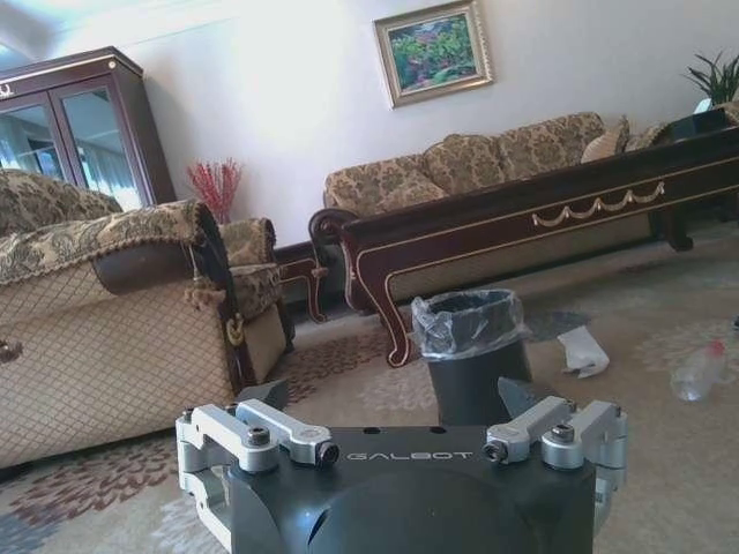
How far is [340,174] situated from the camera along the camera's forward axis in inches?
125.39

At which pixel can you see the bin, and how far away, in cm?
[472, 347], 88.5 cm

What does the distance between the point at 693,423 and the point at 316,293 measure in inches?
83.90

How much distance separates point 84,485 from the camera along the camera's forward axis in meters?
1.159

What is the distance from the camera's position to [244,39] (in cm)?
334.1

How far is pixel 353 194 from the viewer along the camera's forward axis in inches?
124.11

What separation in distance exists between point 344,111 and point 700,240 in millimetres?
2443

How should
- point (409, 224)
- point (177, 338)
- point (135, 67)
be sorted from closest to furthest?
1. point (177, 338)
2. point (409, 224)
3. point (135, 67)

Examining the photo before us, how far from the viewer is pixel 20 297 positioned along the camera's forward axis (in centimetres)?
113.1

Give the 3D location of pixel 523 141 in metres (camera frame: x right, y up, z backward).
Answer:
(1.069, 1.000, -3.174)

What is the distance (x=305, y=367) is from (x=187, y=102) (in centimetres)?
256.2

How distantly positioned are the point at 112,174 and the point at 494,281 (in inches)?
102.96

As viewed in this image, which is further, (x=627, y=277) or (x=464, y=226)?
(x=627, y=277)

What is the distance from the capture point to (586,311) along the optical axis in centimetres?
161.9

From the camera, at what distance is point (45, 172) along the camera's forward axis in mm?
3018

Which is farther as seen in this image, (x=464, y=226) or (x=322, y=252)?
(x=322, y=252)

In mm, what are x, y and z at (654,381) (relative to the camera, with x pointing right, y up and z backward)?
(602, -209, -959)

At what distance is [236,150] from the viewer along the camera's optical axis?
3413 mm
